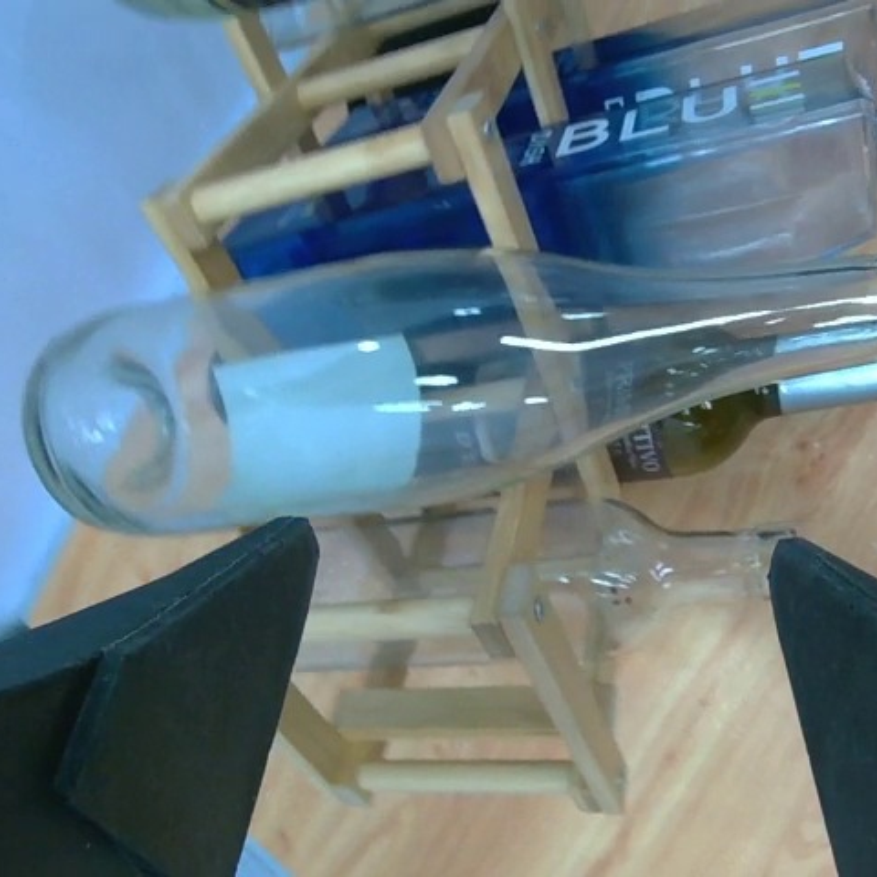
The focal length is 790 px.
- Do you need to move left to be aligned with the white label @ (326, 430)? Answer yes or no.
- yes
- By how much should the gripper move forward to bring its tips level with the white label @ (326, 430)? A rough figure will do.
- 8 cm
